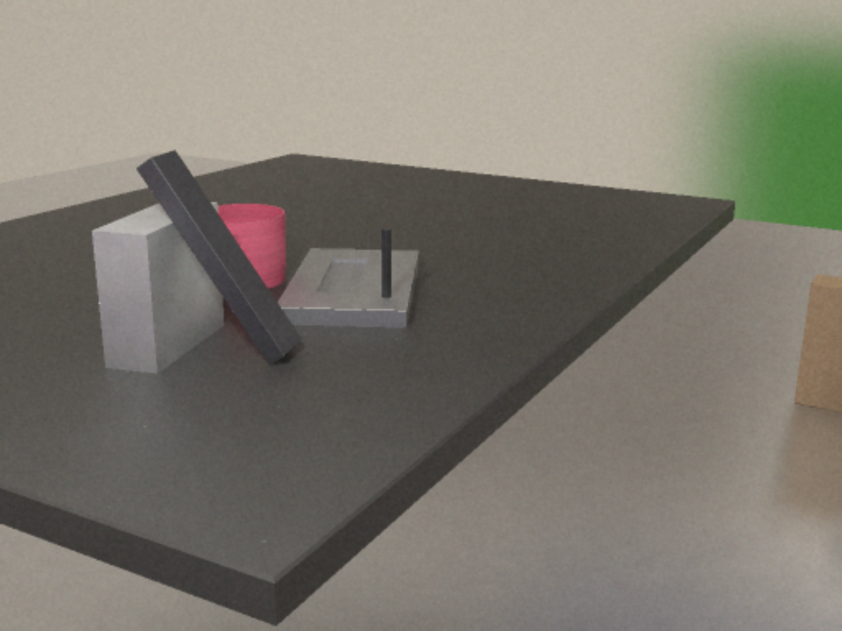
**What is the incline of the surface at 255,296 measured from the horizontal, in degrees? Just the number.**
56

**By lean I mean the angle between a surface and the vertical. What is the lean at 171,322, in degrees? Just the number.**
0

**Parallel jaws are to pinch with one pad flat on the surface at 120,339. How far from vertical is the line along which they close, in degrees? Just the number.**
90

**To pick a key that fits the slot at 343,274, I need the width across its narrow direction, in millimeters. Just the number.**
38

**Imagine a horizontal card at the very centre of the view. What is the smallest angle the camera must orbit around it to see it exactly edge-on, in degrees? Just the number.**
19

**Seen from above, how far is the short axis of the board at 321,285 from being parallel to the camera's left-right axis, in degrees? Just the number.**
3

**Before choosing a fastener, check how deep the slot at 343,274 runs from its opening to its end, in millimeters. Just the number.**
5

